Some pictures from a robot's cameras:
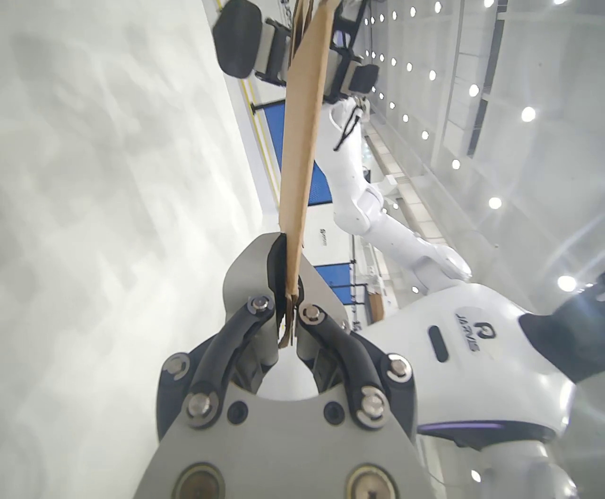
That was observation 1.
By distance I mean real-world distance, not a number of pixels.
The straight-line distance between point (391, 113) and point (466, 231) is 389 centimetres.
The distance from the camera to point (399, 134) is 606 centimetres.
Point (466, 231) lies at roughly 450 centimetres from the camera.
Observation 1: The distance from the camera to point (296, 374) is 54 centimetres.
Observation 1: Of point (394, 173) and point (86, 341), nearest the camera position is point (86, 341).
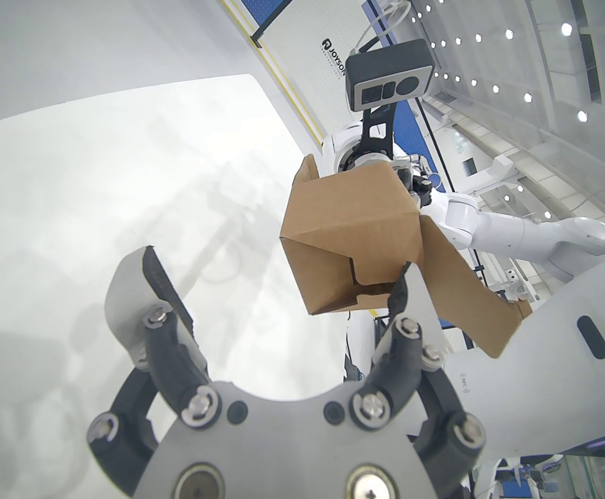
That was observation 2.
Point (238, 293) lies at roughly 31 centimetres from the camera.
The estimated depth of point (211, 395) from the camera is 6 centimetres.
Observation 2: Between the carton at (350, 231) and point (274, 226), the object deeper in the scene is point (274, 226).
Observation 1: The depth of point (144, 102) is 27 centimetres.
